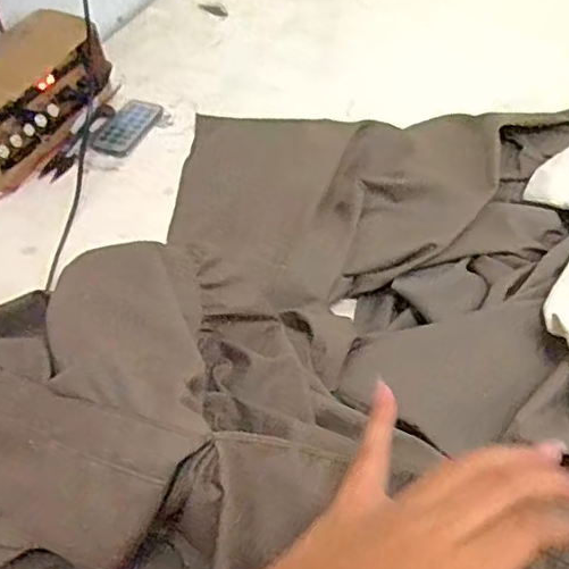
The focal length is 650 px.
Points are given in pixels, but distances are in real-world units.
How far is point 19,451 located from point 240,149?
1.258ft

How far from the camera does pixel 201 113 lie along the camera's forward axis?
2.350ft

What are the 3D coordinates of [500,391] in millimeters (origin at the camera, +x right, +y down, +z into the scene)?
(140, 70, 412)

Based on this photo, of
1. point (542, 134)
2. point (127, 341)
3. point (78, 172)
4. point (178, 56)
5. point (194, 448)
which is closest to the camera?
point (194, 448)

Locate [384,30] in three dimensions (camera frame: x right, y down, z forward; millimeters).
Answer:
(124, -300, 854)

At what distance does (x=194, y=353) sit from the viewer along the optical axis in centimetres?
36.1

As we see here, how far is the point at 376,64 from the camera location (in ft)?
2.605

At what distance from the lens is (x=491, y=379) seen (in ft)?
1.374

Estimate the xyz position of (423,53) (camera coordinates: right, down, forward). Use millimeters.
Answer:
(162, -259, 806)

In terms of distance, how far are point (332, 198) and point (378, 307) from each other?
0.116m

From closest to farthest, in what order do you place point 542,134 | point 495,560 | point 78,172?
point 495,560 → point 542,134 → point 78,172

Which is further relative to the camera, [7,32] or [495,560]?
[7,32]

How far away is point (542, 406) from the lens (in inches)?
15.93

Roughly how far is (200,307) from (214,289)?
0.019 m

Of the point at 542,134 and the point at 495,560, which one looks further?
the point at 542,134

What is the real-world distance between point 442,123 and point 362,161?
0.078 m

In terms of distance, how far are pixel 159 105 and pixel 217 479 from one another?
50.8 centimetres

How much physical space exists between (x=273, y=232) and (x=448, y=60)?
359 millimetres

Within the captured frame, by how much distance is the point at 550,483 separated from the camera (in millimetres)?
257

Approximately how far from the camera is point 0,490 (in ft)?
1.242

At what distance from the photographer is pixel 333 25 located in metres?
0.859

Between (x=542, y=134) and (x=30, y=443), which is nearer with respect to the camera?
(x=30, y=443)

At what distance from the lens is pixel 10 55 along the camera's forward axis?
2.155 feet
